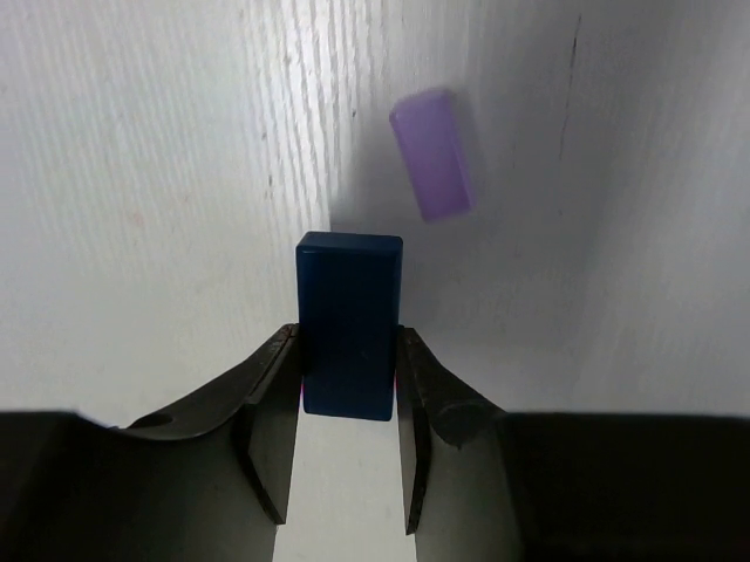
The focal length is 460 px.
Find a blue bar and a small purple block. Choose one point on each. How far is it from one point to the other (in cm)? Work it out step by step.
Blue bar: pixel (347, 272), depth: about 13.0 cm
Small purple block: pixel (423, 122), depth: about 11.0 cm
Gap across the image: about 4.0 cm
Depth gap = 13.0 - 11.0 = 2.0 cm
Straight-line distance = sqrt(gap across the image^2 + depth gap^2) = sqrt(4.0^2 + 2.0^2) = 4.5 cm
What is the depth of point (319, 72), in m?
0.14
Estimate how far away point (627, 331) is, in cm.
16.3
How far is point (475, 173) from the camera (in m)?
0.14
